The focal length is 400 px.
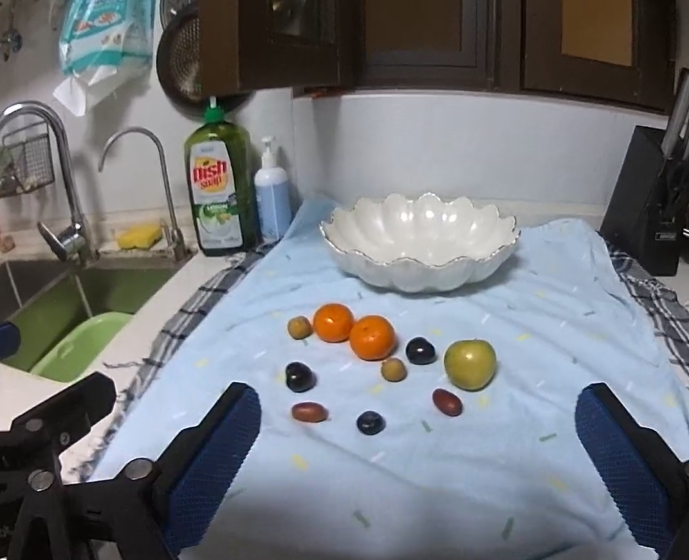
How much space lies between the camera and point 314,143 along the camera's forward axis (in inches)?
26.66

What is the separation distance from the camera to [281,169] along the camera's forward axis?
65.8 centimetres

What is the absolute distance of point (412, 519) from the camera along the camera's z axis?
0.23m

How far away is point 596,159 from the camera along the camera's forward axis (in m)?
0.60

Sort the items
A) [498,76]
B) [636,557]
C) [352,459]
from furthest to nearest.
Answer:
[498,76], [352,459], [636,557]

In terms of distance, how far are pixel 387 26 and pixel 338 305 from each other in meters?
0.60

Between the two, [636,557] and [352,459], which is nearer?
[636,557]

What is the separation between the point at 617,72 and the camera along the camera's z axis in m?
0.57

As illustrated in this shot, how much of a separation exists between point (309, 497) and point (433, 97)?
608 millimetres

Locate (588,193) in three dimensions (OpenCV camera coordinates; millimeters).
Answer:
(456, -165, 636)

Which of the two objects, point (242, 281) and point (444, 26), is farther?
point (444, 26)

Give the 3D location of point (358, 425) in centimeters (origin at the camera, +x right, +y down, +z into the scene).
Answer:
(0.9, 12.0, 31.4)

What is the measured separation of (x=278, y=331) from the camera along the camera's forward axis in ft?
1.49

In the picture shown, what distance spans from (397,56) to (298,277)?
1.639 ft

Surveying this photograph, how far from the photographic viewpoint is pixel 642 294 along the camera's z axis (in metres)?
0.45

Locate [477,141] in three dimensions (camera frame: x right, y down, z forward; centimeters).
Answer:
(22.5, -24.2, 63.0)

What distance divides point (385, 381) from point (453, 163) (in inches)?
17.49

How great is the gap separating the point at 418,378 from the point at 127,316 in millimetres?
663

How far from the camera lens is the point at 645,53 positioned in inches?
20.85

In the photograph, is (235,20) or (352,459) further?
(235,20)

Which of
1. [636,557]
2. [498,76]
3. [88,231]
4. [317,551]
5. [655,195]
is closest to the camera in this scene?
[636,557]

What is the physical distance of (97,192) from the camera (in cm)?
79.2

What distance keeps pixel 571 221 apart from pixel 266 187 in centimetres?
53.3
